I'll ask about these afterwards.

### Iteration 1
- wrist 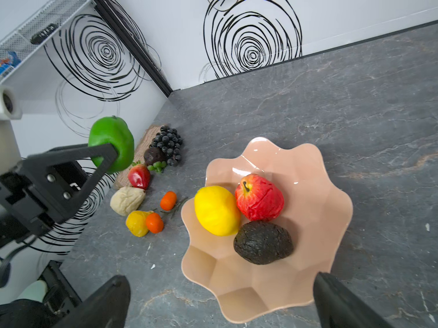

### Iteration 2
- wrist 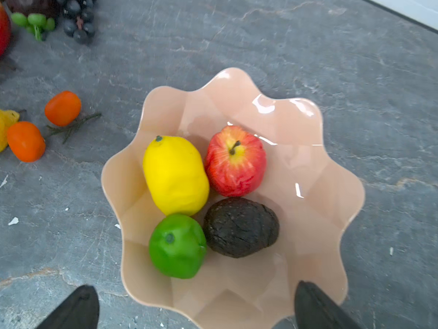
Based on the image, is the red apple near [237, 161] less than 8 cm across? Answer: Yes
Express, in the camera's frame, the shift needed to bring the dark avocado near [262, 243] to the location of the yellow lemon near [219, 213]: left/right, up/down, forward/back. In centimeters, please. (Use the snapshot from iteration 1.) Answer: Left: 6 cm; up: 3 cm; forward: 4 cm
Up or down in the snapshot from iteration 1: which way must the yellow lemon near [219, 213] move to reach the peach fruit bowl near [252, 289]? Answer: Down
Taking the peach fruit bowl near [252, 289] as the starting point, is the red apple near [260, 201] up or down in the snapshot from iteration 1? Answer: Up
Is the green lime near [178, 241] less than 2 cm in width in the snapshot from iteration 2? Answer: No
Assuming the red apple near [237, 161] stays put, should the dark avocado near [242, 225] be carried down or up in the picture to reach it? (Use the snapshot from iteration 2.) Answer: Up
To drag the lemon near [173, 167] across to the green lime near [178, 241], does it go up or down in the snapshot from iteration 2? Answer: Down
